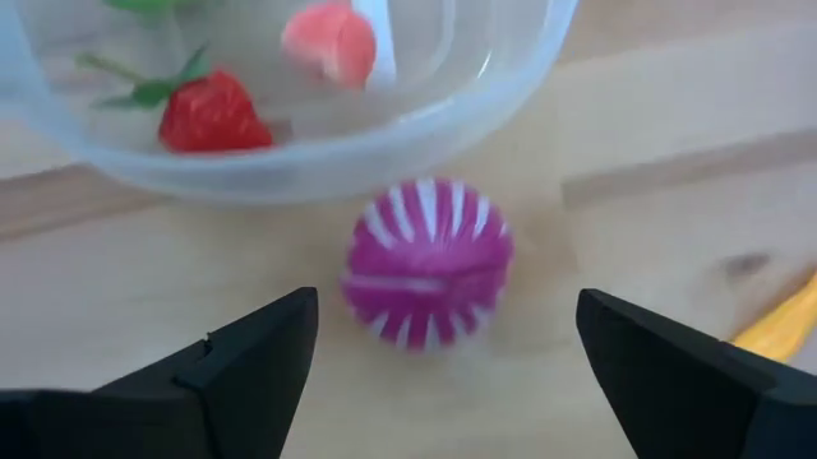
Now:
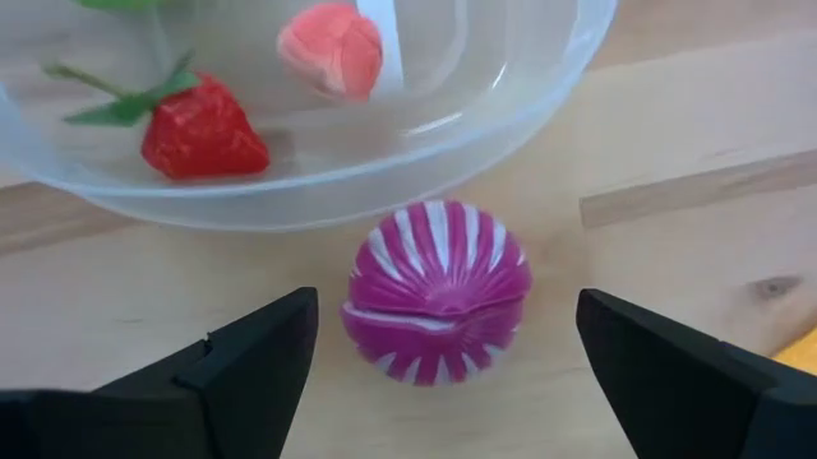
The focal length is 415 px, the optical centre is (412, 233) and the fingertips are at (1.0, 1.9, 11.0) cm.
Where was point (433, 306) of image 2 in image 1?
[422, 269]
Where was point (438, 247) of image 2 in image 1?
[427, 219]
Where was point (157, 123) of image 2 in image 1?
[174, 106]
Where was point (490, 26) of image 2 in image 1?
[475, 20]
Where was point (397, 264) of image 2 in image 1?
[389, 234]
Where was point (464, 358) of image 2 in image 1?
[451, 318]
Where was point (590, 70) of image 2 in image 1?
[566, 60]
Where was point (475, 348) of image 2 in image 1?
[462, 309]
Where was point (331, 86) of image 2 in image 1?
[328, 73]
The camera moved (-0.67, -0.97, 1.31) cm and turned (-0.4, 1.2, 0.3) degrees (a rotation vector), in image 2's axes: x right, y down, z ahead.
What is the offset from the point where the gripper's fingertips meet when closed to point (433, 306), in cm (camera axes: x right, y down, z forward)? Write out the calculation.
In image 1: (422, 269)
Lens distortion: small
Corrected for the turn = (422, 269) rotated by (0.4, -1.2, -0.3) degrees = (413, 266)
Disparity in y = 266 − 306 = -40 px
Pixels from centre = 266 − 233 = 33 px
Depth = (focal length × move down − pixels from centre × move ahead) / disparity = (415 × (-0.97) − 33 × 1.31) / (-40) = (-402.55 − 43.23) / (-40) = -445.78 / (-40) = 11.1 cm
Right of the camera = (x − centre x) × depth / focal length = (433 − 412) × 11.1 / 415 = 0.6 cm
Down from the camera = (y − centre y) × depth / focal length = (306 − 233) × 11.1 / 415 = 2.0 cm
Offset = (right, down, depth) − fingertips = (0.6, 2.0, 11.1) − (1.0, 1.9, 11.0) = (-0.4, 0.1, 0.1) cm
Between the fingers? yes
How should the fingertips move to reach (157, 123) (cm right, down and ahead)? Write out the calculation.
In image 1: (174, 106)
Lens distortion: small
Corrected for the turn = (174, 106) rotated by (0.4, -1.2, -0.3) degrees = (161, 103)
Disparity in y = 103 − 123 = -20 px
Pixels from centre = 103 − 233 = -130 px
Depth = (focal length × move down − pixels from centre × move ahead) / disparity = (415 × (-0.97) − (-130) × 1.31) / (-20) = (-402.55 − (-170.3)) / (-20) = -232.25 / (-20) = 11.6 cm
Right of the camera = (x − centre x) × depth / focal length = (157 − 412) × 11.6 / 415 = -7.1 cm
Down from the camera = (y − centre y) × depth / focal length = (123 − 233) × 11.6 / 415 = -3.1 cm
Offset = (right, down, depth) − fingertips = (-7.1, -3.1, 11.6) − (1.0, 1.9, 11.0) = (-8.1, -5.0, 0.6) cm
Between the fingers? no
